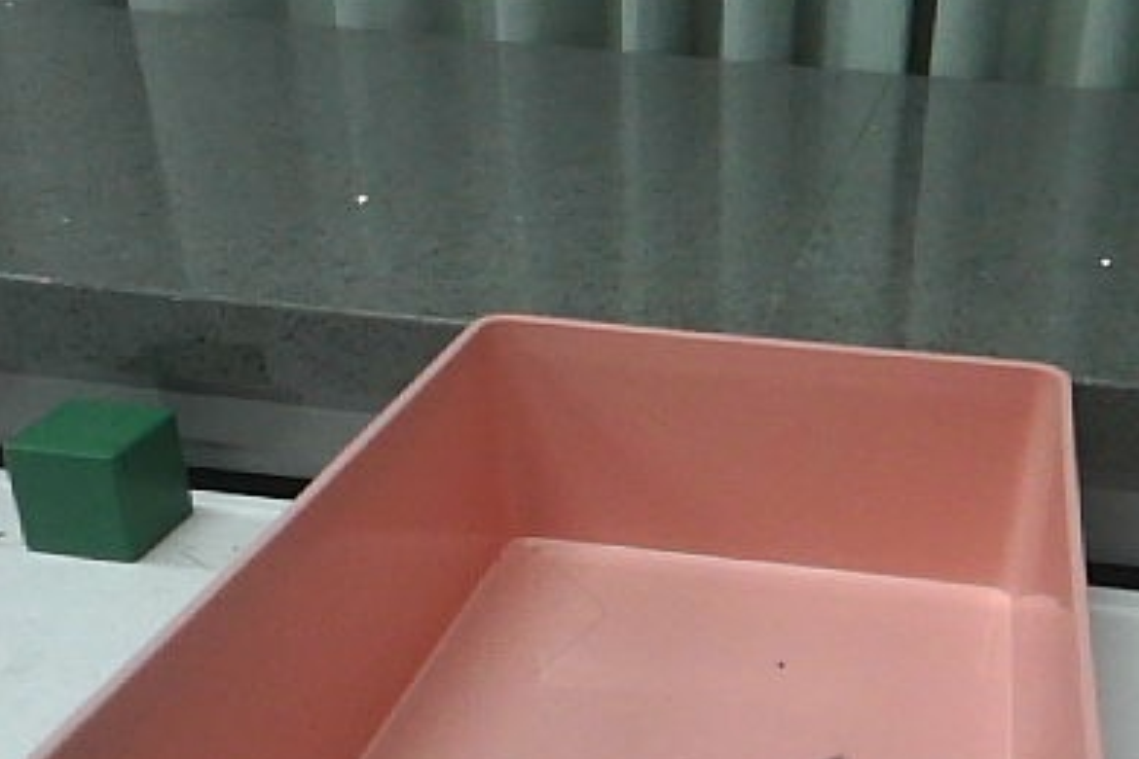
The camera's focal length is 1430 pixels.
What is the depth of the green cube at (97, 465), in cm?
61.5
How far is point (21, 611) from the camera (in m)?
0.563
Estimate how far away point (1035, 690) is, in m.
0.472
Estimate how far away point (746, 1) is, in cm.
115.7
